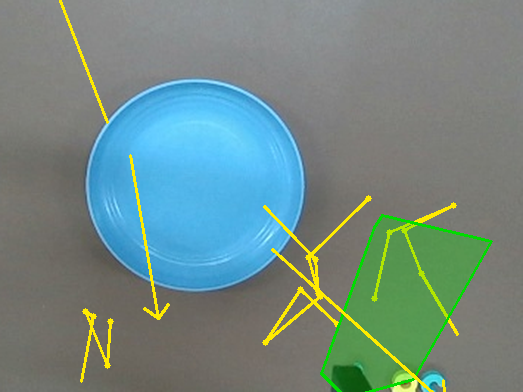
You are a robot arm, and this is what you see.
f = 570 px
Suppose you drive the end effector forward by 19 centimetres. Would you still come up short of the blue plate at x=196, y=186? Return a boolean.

True

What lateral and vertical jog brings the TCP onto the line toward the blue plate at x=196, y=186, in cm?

right: 0.6; up: 0.7

